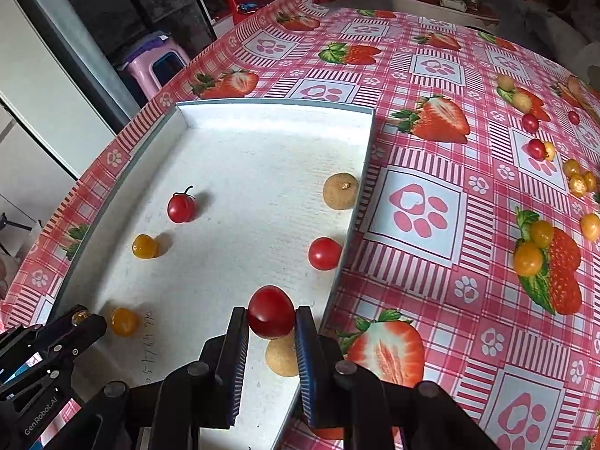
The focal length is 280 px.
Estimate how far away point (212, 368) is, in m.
0.075
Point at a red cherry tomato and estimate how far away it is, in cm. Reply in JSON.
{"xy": [270, 313], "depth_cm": 10.8}
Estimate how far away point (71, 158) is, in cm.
97.3
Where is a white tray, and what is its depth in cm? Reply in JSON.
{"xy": [257, 161], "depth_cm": 23.4}
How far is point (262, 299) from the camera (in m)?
0.111
